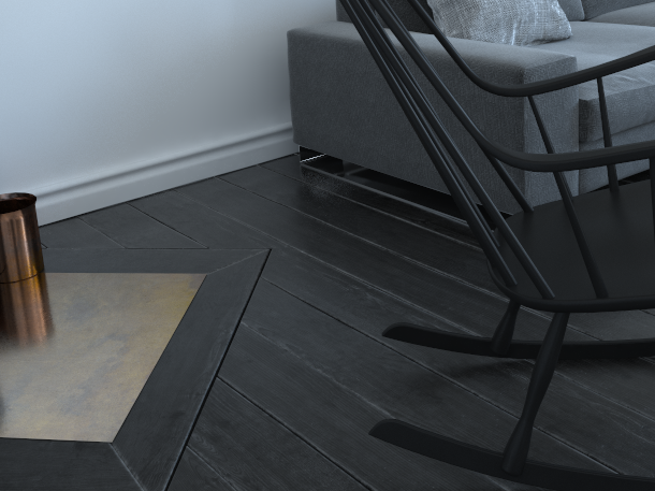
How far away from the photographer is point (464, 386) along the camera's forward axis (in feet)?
6.41

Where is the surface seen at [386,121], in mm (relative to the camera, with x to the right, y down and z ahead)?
(177, -371, 2847)

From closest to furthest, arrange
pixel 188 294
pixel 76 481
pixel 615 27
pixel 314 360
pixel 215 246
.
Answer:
pixel 76 481 → pixel 314 360 → pixel 188 294 → pixel 215 246 → pixel 615 27

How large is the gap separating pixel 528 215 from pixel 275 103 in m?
1.65

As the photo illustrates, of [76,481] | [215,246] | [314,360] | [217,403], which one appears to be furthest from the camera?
[215,246]

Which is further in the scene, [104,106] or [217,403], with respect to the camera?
[104,106]

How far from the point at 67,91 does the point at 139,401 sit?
4.12 feet

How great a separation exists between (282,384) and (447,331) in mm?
353

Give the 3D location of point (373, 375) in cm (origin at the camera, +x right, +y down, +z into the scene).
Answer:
(9, 26, 201)

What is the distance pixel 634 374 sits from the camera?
6.45ft

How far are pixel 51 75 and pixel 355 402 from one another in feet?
4.91

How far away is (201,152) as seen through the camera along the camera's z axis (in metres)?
3.18

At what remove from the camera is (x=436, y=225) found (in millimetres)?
2740

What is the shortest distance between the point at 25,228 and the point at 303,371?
3.05ft

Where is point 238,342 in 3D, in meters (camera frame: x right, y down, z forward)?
(-0.20, 0.21, 2.16)

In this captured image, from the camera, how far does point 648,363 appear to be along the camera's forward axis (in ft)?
6.57

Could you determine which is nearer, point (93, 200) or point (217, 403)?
point (217, 403)

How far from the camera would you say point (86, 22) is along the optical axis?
2.82 meters

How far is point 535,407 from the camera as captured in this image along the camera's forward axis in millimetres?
1611

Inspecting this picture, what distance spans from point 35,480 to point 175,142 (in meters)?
1.60

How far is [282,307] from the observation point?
90.9 inches

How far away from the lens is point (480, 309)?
2250 mm

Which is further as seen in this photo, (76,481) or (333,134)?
(333,134)
